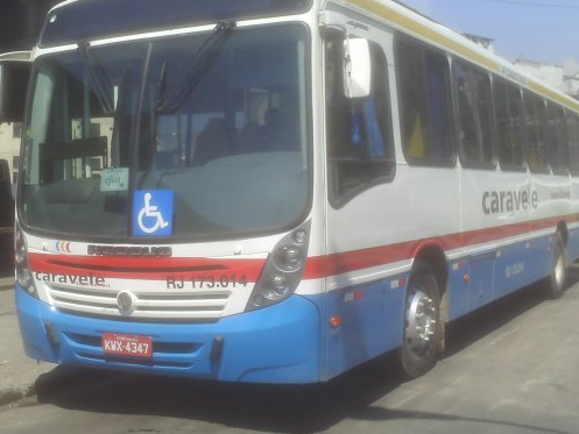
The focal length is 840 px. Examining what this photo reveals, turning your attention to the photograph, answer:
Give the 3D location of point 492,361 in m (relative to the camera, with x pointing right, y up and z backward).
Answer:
(1.98, -1.41, -8.28)

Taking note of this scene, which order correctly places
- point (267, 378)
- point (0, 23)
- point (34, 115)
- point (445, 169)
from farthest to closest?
point (0, 23) > point (445, 169) > point (34, 115) > point (267, 378)

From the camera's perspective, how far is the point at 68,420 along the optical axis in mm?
6388

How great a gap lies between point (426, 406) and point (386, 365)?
0.97 m

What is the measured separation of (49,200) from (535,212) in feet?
22.8

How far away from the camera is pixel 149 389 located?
7315mm

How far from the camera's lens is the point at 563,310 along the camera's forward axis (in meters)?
11.7

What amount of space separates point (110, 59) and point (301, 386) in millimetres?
3180

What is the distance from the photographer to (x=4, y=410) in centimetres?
680

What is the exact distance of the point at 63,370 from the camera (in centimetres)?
753

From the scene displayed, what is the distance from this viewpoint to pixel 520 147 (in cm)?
1034

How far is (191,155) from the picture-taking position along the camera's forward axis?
5.67 m

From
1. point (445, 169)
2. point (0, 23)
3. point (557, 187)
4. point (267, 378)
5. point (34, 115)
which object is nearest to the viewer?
point (267, 378)

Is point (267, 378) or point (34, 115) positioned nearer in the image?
point (267, 378)

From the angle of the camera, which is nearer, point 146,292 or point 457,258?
point 146,292

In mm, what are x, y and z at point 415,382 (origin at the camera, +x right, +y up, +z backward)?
(1095, -1441, -7357)

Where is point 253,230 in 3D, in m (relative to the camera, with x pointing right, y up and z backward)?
(-0.23, -0.09, -5.39)

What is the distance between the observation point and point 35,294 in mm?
6212

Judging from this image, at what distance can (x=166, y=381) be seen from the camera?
7.51 m

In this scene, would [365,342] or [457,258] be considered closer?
[365,342]

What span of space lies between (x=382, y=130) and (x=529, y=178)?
16.0 feet

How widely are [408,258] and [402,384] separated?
3.82 feet

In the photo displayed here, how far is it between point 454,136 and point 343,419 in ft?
10.4
